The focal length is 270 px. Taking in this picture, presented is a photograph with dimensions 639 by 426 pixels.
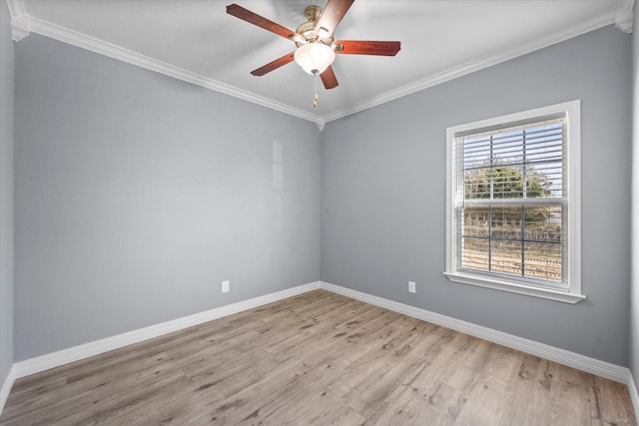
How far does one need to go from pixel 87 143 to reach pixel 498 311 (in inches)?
151

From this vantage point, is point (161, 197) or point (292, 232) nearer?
point (161, 197)

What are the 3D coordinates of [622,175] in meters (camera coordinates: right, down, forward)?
(2.12, -0.26, 1.92)

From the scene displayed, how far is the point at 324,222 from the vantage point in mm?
4109

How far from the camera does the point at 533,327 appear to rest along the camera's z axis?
229 cm

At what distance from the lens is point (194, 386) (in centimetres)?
190

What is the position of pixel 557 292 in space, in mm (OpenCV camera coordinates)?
(1871, 628, 2160)

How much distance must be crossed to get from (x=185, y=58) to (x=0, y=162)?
1.58m

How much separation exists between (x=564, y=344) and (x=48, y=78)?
4504 millimetres

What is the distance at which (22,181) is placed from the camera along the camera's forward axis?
2.01 meters

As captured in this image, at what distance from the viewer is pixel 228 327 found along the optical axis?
281 cm

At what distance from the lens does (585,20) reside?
79.3 inches

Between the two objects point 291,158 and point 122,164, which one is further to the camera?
point 291,158

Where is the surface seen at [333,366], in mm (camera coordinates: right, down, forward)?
(112, 1194, 2135)

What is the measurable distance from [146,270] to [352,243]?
2.38m

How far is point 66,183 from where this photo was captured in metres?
2.18

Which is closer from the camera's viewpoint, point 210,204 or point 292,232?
point 210,204

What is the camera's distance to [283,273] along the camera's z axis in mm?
3695

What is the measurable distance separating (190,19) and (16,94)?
4.49 ft

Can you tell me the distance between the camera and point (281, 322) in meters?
2.93

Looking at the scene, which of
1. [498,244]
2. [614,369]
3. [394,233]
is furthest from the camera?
[394,233]

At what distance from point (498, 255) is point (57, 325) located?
12.4 feet

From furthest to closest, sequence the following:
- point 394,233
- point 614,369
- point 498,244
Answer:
point 394,233 > point 498,244 > point 614,369
